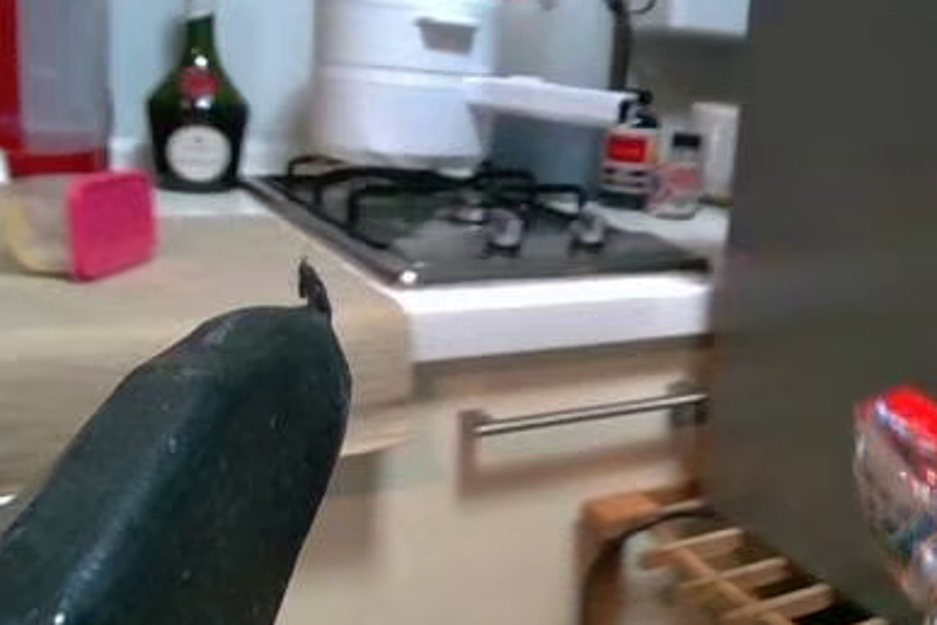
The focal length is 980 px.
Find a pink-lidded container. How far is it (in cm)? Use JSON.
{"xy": [61, 224], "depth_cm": 58.1}
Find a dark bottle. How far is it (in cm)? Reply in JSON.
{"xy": [197, 112], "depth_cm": 95.0}
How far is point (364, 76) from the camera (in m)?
0.933
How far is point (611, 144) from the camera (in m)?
1.116
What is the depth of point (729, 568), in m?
0.702
